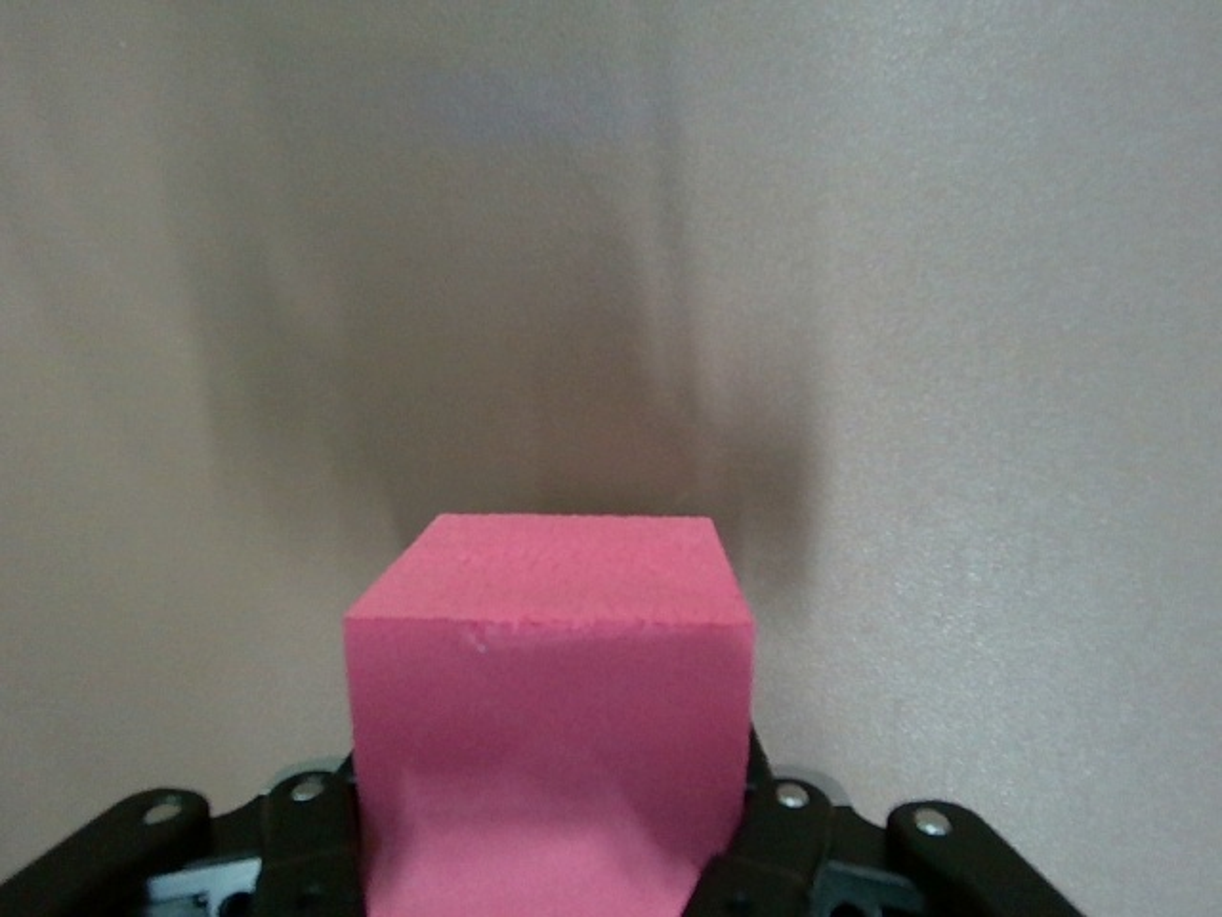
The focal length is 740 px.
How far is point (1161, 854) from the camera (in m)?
0.168
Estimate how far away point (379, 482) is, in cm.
18.2
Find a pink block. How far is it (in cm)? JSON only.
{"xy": [548, 667], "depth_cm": 10.6}
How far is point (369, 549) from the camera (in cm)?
18.7
